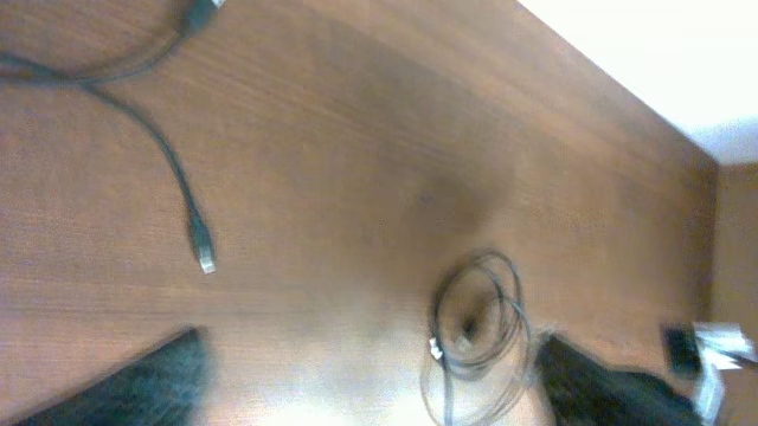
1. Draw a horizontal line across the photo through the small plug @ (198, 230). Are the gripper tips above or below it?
Below
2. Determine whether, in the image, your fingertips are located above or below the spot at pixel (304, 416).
Above
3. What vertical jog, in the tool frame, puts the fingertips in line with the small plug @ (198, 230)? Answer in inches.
Down: 2.3 inches
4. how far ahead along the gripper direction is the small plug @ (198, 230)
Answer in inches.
Around 6.7 inches
